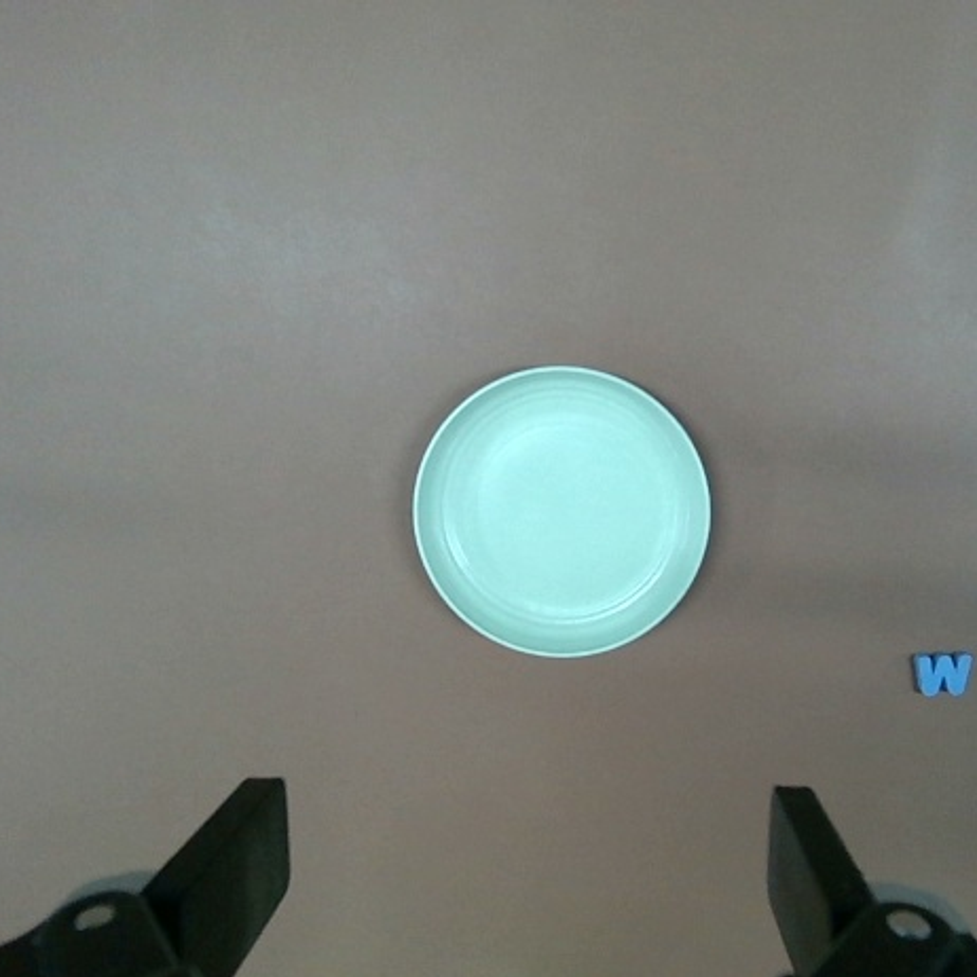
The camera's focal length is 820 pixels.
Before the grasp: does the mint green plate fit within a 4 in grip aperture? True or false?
False
